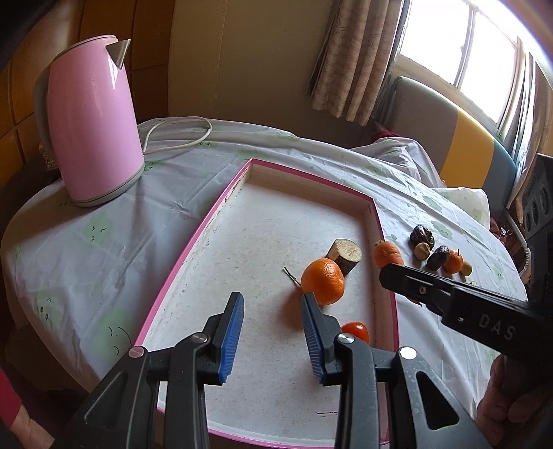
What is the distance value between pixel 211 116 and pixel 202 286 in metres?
1.482

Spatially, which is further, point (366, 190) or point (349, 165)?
point (349, 165)

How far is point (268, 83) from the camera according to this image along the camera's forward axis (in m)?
1.031

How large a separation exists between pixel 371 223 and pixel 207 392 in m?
0.263

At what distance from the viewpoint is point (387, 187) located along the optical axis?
1.238 ft

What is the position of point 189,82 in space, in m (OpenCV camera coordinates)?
(-0.584, -1.126, 1.110)

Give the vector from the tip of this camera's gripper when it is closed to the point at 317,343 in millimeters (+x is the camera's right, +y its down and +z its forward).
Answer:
(19, 7, -53)

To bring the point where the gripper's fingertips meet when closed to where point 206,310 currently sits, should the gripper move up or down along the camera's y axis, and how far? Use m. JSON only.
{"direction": "down", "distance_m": 0.022}

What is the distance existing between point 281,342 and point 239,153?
31.2 cm

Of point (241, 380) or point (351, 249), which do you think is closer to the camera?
point (241, 380)

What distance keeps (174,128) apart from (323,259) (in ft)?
1.448

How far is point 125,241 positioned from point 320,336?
0.718 feet

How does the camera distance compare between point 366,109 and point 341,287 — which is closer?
point 341,287

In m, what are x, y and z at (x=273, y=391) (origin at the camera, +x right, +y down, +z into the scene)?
(0.001, 0.110, 0.127)

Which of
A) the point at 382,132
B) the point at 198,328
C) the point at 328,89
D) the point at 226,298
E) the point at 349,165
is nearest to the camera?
the point at 198,328

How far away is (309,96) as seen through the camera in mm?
1020

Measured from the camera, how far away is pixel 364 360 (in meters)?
0.064

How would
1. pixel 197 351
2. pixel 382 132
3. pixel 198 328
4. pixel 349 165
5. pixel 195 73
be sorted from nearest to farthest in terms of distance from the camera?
pixel 197 351 < pixel 198 328 < pixel 349 165 < pixel 382 132 < pixel 195 73

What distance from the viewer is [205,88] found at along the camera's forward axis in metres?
1.131

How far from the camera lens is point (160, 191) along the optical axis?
0.257m

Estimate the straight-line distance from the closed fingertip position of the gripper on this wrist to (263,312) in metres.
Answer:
0.047

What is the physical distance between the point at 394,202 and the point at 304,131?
1.042 meters

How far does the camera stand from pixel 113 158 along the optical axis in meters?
0.210

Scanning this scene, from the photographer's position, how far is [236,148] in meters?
0.358

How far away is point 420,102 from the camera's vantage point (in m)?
0.695

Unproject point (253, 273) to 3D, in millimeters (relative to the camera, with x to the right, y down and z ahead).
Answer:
(-17, 29, 194)

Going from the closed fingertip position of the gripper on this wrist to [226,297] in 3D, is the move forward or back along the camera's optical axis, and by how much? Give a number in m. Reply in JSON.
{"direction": "forward", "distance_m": 0.042}
